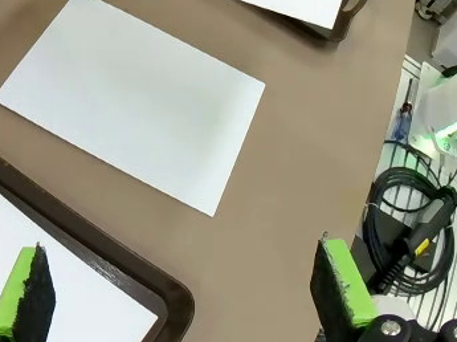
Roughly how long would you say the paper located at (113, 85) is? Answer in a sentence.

Tip to tip, the paper located at (113, 85) measures about 29.8 centimetres.

